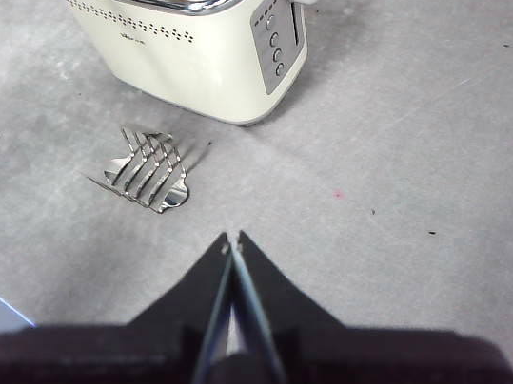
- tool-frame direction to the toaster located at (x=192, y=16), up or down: up
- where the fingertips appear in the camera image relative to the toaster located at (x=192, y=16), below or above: below
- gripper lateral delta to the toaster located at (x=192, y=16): left 3.4 cm
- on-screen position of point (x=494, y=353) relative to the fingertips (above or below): below
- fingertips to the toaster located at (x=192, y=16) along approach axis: 26.8 cm
